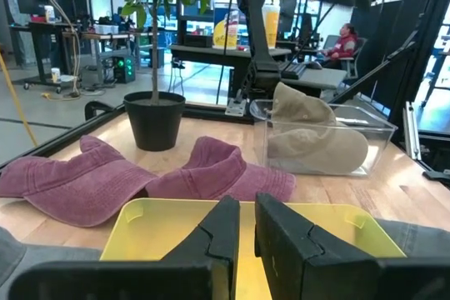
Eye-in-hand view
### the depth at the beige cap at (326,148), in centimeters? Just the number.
48.2

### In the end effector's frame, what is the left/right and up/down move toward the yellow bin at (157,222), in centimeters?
left 8.0, down 11.7

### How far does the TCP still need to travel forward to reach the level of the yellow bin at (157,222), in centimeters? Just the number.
15.6

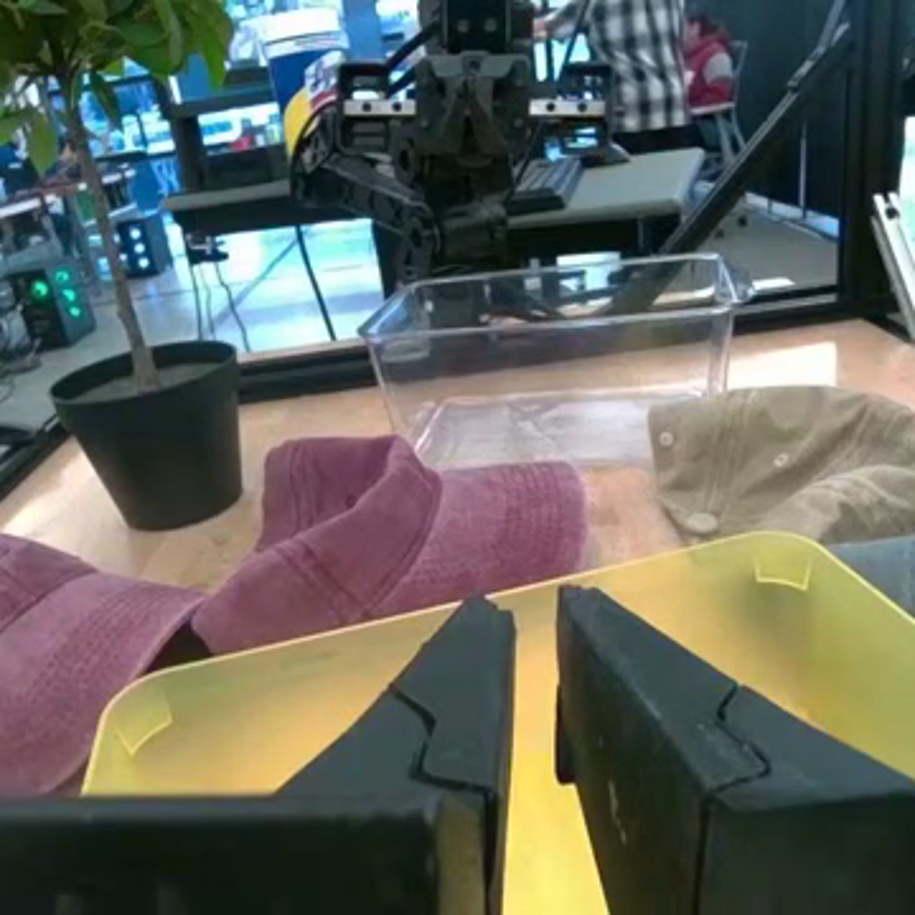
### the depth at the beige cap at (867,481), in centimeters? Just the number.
36.1

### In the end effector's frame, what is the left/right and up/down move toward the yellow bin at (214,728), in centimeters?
left 9.7, down 13.7

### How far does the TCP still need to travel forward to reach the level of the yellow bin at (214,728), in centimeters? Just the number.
15.3

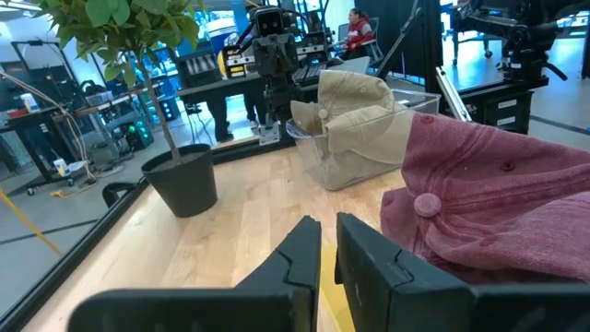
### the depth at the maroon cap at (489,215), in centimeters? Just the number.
19.8

